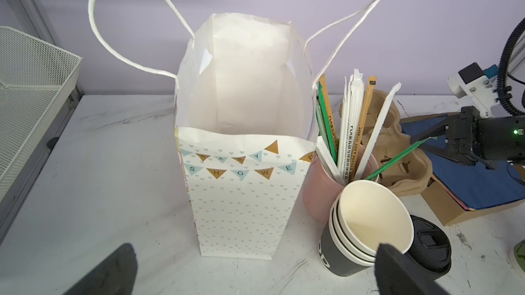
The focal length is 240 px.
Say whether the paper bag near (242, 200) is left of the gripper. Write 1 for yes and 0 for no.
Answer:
1
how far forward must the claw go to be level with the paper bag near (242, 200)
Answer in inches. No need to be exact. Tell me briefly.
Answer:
About 5 in.
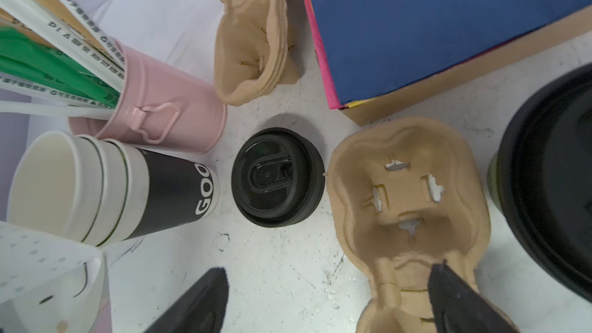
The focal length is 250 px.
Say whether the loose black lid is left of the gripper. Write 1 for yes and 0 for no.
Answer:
1
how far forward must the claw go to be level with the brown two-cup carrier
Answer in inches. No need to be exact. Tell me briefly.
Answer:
About 4 in.
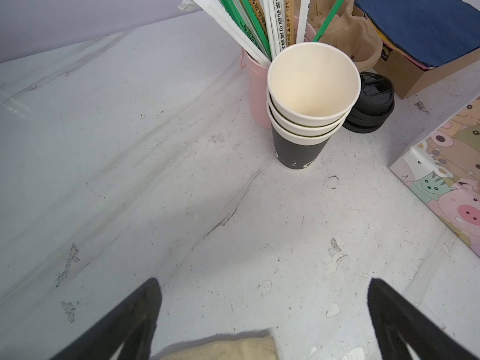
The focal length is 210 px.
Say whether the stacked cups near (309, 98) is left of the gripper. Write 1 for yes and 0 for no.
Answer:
0
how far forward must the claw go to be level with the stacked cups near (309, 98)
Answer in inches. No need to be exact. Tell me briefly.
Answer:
About 8 in.
